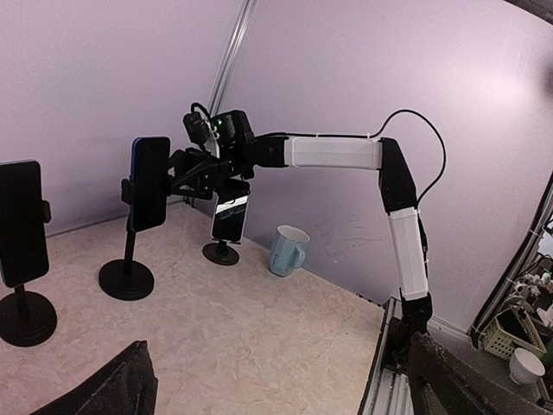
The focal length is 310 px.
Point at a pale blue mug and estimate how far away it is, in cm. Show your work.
Pixel: (287, 257)
Opposite edges: (281, 276), (294, 228)
Size in pixels = √((294 - 281)² + (276 - 228)²) = 50 px
True size ≈ 12.8 cm
Depth = focal length · true size / size in pixels = 310 · 12.8 / 50 = 79.4 cm
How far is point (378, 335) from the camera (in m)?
0.64
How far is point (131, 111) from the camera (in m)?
0.67
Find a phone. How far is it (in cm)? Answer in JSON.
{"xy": [23, 254], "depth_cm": 27.2}
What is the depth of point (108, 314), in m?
0.44
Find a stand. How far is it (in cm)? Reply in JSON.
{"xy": [28, 315], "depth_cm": 34.2}
